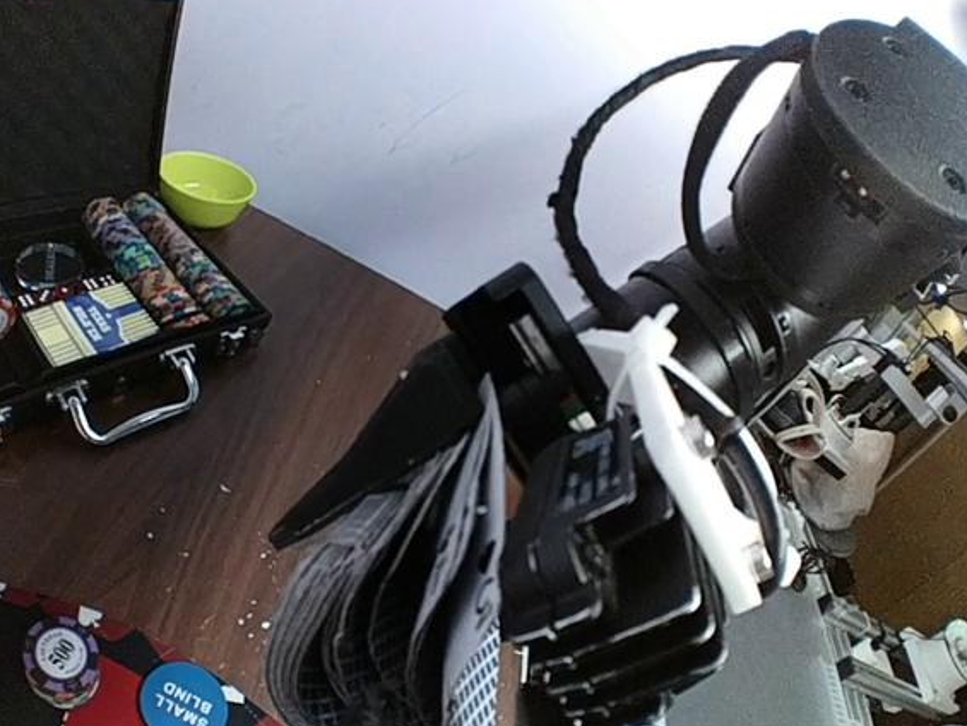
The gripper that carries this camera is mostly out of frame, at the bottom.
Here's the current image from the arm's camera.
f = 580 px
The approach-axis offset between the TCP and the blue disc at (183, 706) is 10 cm.
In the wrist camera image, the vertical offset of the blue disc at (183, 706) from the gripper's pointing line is 16 cm down.
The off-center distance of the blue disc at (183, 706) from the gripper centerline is 15 cm to the left.
